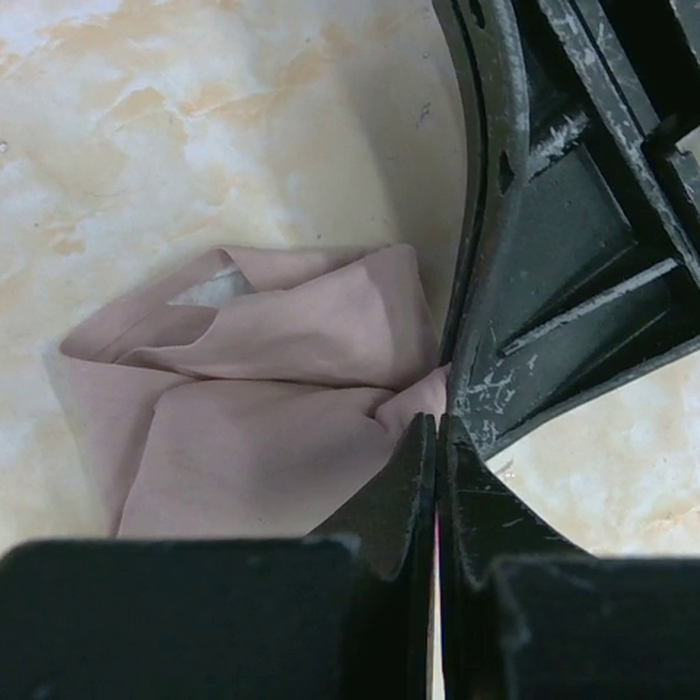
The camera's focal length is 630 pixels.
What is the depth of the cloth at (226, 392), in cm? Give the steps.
Physical size: about 9.9 cm
Endpoints: (64, 397), (443, 387)
Size in the image = sqrt((443 - 64)^2 + (397 - 387)^2) = 379 px
Depth = focal length * physical size / size in the image = 630 * 9.9 / 379 = 16.5 cm
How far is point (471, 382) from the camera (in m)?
0.16
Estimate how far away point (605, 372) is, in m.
0.16
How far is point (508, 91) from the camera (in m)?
0.12
